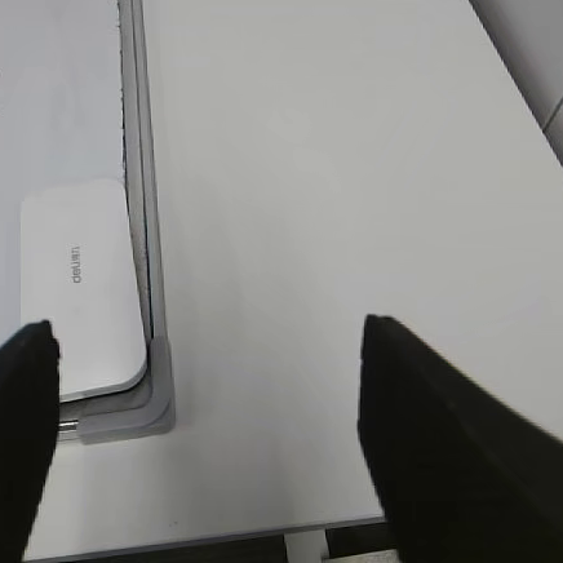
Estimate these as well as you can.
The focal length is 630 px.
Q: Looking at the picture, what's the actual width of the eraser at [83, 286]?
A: 6.2 centimeters
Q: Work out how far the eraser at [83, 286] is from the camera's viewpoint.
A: The depth is 34.7 centimeters.
